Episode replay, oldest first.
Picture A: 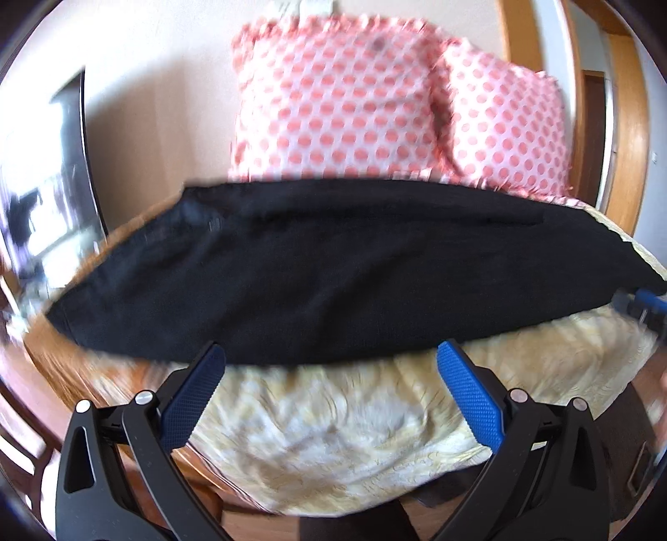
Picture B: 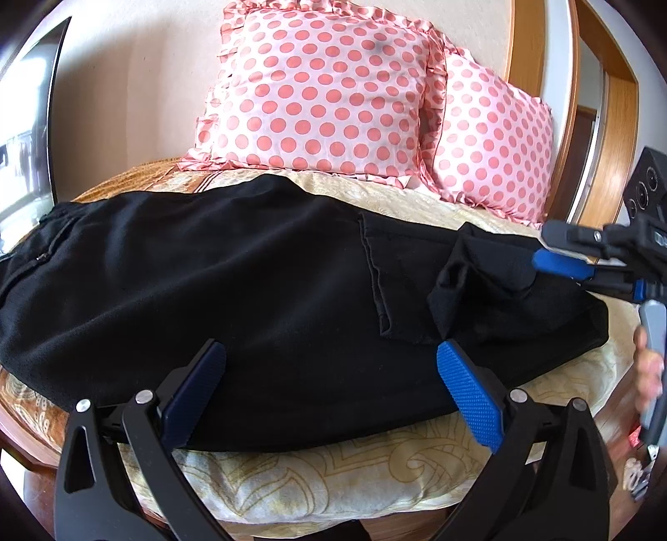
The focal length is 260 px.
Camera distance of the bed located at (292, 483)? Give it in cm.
around 7.3 centimetres
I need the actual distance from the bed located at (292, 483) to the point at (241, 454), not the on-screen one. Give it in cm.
around 2.3 centimetres
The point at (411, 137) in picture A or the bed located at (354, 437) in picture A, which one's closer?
the bed located at (354, 437) in picture A
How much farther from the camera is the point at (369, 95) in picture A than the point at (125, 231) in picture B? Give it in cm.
29.2 centimetres
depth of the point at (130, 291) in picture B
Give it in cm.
around 12.2 centimetres
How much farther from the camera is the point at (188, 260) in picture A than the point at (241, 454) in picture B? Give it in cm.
14.8 centimetres
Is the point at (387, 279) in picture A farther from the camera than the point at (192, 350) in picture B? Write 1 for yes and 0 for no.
1
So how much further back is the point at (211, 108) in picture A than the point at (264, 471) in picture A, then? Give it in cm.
around 41.5 centimetres
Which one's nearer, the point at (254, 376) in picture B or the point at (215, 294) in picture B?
the point at (254, 376) in picture B
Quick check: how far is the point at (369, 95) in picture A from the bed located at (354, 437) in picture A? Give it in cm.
around 57.6 centimetres
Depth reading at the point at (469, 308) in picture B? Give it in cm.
around 16.8 centimetres
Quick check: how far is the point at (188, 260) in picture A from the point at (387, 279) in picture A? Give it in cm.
around 19.0 centimetres
